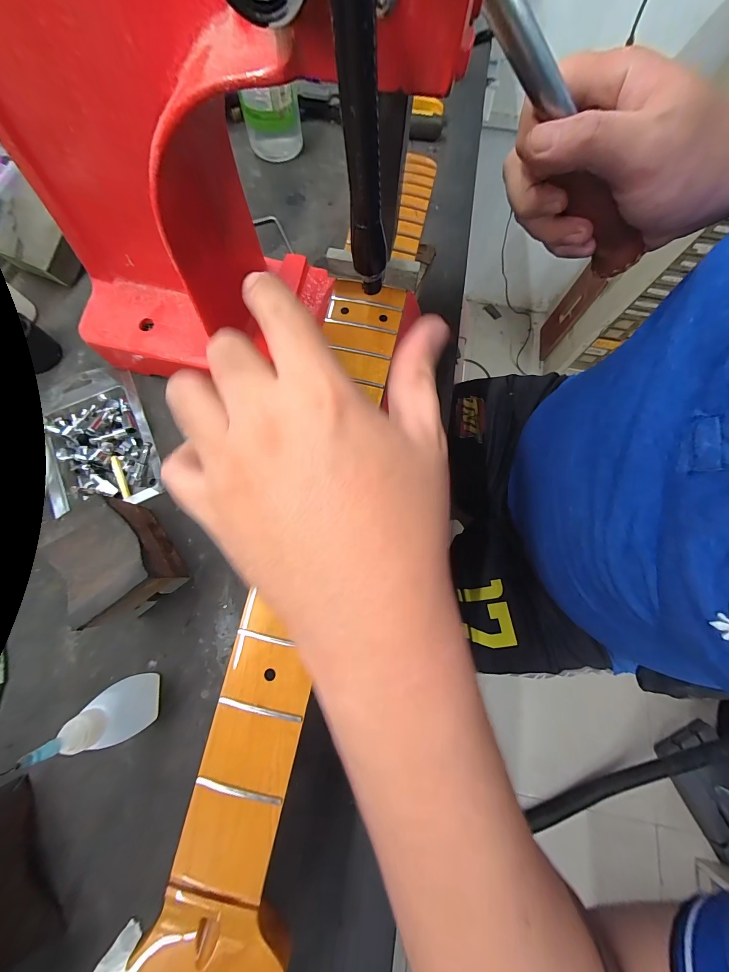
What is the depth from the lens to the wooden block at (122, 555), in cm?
22.6
